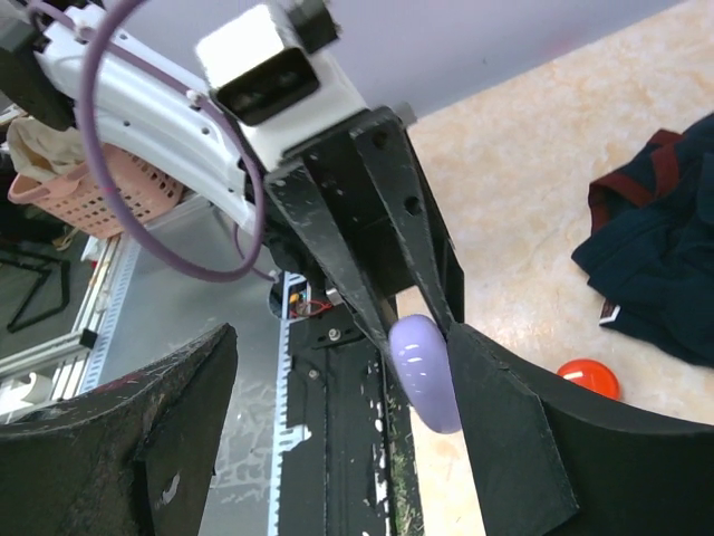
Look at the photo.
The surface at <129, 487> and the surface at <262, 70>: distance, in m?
0.152
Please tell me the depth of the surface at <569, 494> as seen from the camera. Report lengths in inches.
2.8
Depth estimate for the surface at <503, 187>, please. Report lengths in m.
0.516
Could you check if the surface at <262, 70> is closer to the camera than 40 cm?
Yes
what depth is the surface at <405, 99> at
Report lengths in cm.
71.3
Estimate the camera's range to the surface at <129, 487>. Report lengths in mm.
75
